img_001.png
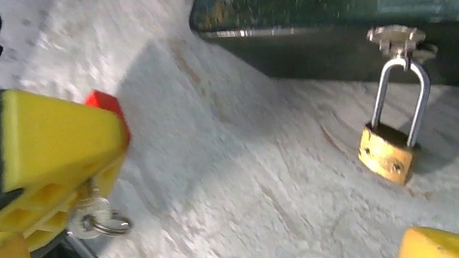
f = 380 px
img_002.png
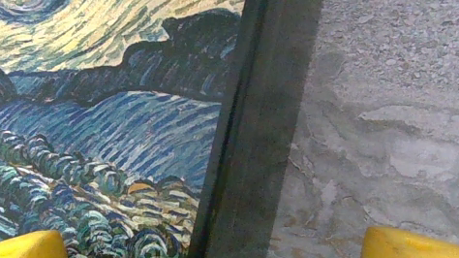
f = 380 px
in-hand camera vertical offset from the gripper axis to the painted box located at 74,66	4 centimetres up.
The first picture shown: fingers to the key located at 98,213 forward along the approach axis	3 centimetres.
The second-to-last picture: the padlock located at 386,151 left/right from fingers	9 centimetres right.
